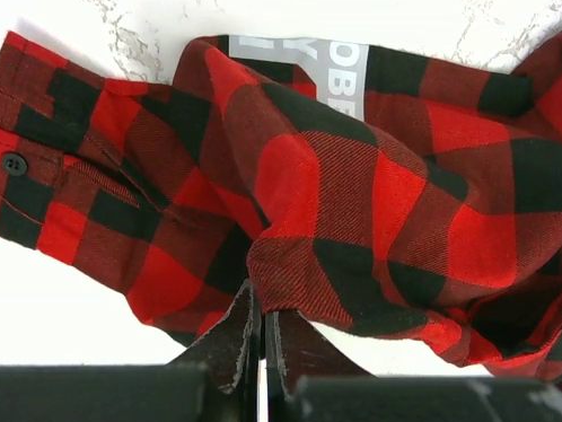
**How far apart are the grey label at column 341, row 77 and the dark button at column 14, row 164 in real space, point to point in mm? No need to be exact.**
167 mm

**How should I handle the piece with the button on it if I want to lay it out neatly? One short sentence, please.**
Lift it gently by its edges and smooth out the folds without tugging on the button.

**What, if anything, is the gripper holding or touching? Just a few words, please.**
A fold of checked fabric

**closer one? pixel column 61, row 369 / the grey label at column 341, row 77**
Pixel column 61, row 369

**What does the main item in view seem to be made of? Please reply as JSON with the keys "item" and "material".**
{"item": "checked garment", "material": "woven fabric"}

